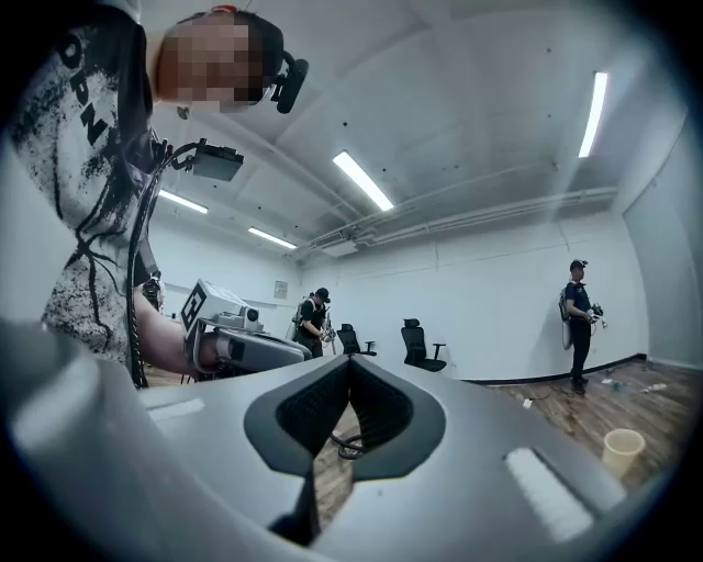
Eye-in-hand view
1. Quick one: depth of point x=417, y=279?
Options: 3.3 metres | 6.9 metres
3.3 metres
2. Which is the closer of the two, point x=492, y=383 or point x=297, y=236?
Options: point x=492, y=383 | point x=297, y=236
point x=492, y=383
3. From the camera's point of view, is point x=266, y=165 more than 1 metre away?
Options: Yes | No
Yes
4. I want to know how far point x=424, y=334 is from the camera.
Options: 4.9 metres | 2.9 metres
2.9 metres
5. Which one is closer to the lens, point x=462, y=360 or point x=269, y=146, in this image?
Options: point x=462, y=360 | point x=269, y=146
point x=269, y=146
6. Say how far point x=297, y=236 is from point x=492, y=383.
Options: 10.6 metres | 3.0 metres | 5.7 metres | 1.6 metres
5.7 metres
